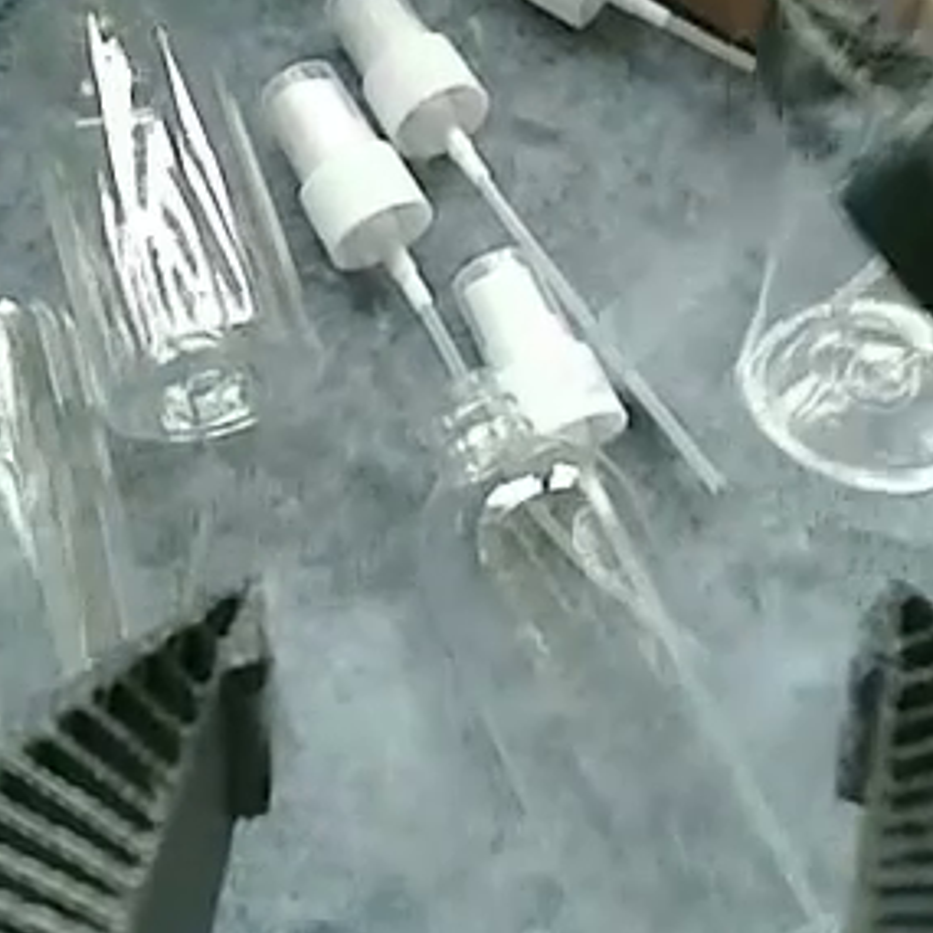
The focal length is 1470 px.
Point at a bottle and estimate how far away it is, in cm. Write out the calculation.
Location: (191, 329)
Opposite edges: (50, 207), (253, 154)
Span in the image = √((253 - 50)² + (207 - 154)²) = 210 px
Actual span ≈ 4.5 cm
Depth = focal length · actual span / span in the image = 1470 · 4.5 / 210 = 31.5 cm
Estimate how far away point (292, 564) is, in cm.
27.3
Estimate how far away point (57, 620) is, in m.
0.26
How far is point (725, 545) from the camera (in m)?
0.29
